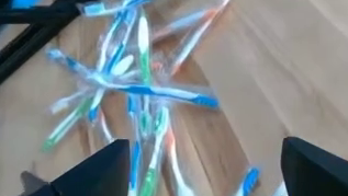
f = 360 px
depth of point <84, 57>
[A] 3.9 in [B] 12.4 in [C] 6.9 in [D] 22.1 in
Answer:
D
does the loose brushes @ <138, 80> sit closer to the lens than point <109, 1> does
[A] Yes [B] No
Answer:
A
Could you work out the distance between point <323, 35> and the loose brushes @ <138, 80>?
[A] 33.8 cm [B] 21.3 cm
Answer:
B
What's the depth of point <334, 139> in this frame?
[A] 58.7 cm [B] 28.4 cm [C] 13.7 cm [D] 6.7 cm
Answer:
B
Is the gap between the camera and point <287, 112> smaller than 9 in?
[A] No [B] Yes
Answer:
A
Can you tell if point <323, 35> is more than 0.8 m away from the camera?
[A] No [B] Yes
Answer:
A
